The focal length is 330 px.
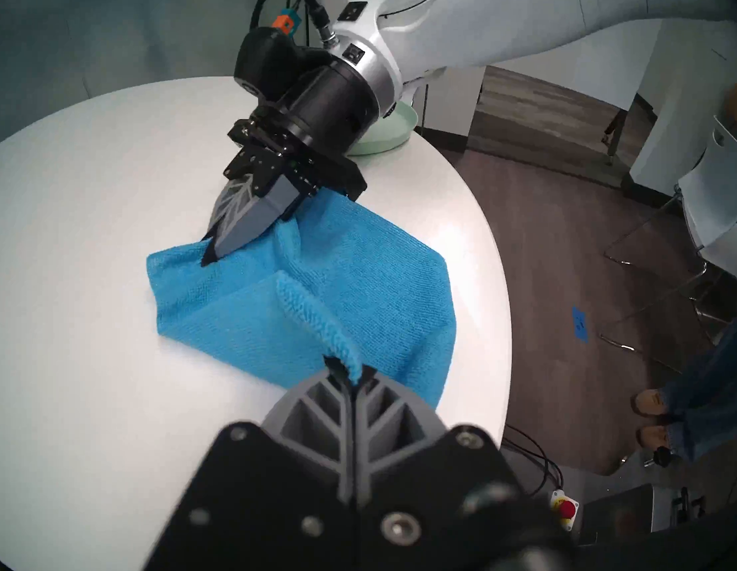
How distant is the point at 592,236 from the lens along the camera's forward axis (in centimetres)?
155.7

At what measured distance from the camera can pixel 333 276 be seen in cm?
21.7

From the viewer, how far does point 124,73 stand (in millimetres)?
740

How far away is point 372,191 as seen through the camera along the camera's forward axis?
33.7 centimetres

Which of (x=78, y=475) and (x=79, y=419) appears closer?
(x=78, y=475)

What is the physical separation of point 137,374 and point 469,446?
0.210 meters

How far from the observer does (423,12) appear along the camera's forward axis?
0.212 meters

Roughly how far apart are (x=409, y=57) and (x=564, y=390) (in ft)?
3.624

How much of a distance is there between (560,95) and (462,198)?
152.12 inches

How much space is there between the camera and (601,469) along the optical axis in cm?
83.4

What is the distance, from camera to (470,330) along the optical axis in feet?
0.764

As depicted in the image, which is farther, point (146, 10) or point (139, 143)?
point (146, 10)

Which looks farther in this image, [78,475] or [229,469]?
[78,475]

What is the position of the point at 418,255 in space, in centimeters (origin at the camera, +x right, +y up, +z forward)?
(3.5, 2.1, 22.6)

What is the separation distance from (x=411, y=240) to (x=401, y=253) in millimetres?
15

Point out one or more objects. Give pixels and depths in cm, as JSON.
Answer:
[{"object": "pale green plate", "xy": [392, 137], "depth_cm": 38.1}, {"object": "red stop button", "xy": [567, 510], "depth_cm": 63.3}]

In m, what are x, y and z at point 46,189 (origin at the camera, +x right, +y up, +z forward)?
(-0.397, 0.119, 0.316)

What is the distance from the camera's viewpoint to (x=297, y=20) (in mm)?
186
